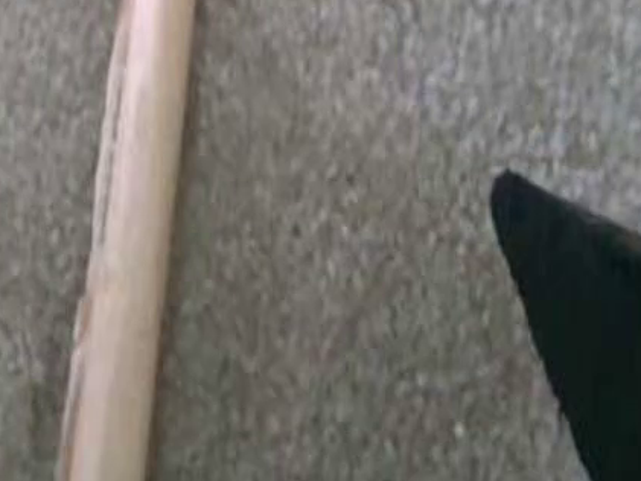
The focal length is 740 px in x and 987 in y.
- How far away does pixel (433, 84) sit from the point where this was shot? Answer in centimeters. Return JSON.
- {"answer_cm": 16.2}
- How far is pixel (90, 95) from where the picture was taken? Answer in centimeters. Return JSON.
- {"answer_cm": 15.7}
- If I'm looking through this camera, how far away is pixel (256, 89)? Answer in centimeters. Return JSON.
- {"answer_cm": 16.0}
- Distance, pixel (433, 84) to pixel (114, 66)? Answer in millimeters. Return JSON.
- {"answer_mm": 67}
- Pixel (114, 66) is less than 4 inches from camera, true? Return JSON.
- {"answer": false}
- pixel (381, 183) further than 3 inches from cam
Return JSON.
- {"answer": true}
